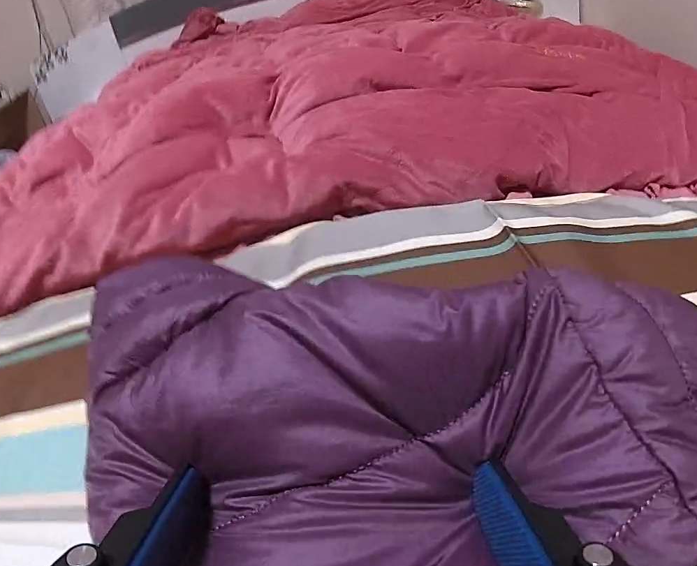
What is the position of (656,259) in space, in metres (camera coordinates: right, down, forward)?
(0.217, -0.028, 0.249)

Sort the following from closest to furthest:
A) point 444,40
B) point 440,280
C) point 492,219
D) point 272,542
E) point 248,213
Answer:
point 272,542 < point 440,280 < point 492,219 < point 248,213 < point 444,40

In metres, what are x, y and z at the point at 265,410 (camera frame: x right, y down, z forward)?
(-0.023, 0.034, 0.111)

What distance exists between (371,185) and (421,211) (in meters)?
0.096

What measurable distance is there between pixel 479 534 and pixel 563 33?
1.071m

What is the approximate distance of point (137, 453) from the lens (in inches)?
4.45

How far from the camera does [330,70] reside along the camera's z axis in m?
0.597

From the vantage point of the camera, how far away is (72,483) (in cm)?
16.1

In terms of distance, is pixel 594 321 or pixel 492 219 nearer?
pixel 594 321

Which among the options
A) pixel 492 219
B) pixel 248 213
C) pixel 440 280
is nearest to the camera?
pixel 440 280

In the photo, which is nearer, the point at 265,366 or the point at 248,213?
the point at 265,366

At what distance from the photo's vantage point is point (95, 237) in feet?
1.309

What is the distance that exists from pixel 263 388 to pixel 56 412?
0.174 metres

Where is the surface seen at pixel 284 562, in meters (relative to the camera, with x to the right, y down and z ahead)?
(-0.016, 0.067, 0.087)

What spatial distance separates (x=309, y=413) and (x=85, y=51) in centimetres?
237.0

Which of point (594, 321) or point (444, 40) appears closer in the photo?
point (594, 321)

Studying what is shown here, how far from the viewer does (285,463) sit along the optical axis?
0.353 feet

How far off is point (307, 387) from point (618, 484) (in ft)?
0.313

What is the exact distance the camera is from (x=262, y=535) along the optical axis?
0.095m

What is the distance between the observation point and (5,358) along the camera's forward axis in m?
0.250

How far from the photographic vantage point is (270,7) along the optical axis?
1679 millimetres

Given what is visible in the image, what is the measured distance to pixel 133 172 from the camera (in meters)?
0.487

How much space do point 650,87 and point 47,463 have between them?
39.67 inches
